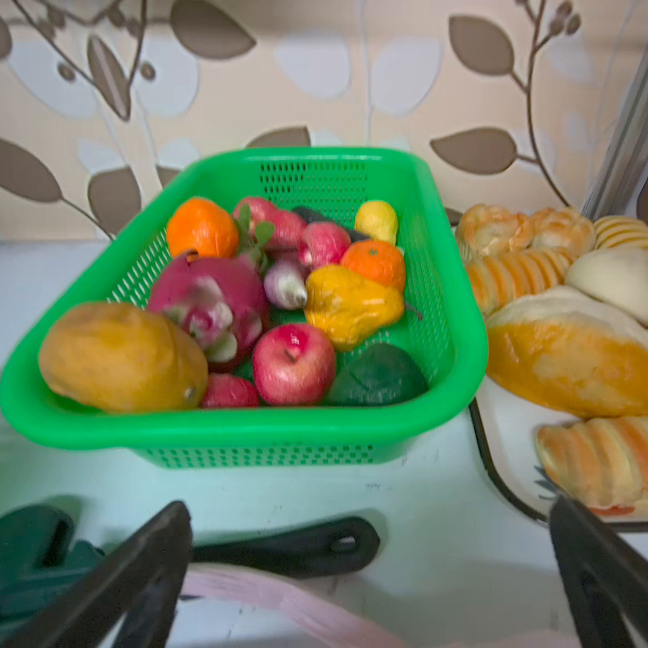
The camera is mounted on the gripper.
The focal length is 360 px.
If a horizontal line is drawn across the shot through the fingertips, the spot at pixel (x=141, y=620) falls below it.
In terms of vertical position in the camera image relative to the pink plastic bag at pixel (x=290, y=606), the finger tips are further up.
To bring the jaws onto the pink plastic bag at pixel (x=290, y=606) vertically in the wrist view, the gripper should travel 5 inches down.
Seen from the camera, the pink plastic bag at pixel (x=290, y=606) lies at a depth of 7 inches.
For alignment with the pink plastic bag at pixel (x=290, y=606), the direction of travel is left.
